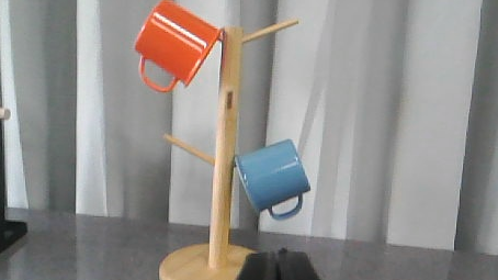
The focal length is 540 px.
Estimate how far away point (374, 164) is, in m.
0.76
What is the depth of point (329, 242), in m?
0.76
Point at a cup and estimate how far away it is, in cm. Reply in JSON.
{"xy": [272, 174], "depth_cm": 58.4}
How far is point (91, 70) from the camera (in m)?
0.72
